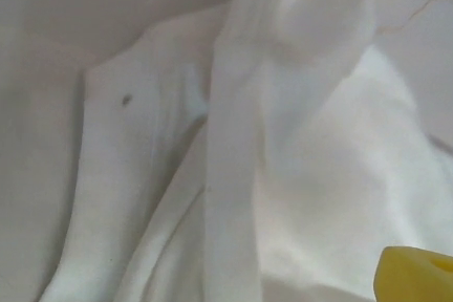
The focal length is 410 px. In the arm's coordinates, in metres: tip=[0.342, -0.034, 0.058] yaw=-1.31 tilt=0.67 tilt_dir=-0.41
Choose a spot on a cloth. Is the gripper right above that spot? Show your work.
Cloth: at (258, 155)
Going straight down, the gripper lands at: (115, 232)
Error right in the picture ≈ 0.046 m
Error up in the picture ≈ 0.024 m
Picture right, in the arm's axes = (cos(yaw), sin(yaw)) = (cos(-1.31), sin(-1.31)) = (0.258, -0.966)
Picture up, in the arm's axes = (-sin(yaw), cos(yaw)) = (0.966, 0.258)
Move = error right × picture right + error up × picture up = 0.046 × (0.258, -0.966) + 0.024 × (0.966, 0.258) = (0.035, -0.038) m
New position = tip + move = (0.342, -0.034) + (0.035, -0.038) = (0.377, -0.072) m
Distance to move = √(0.035² + (-0.038)²) = 0.052 m
Lined up (within 0.02 m)? 0.052 ≥ 0.02, so no
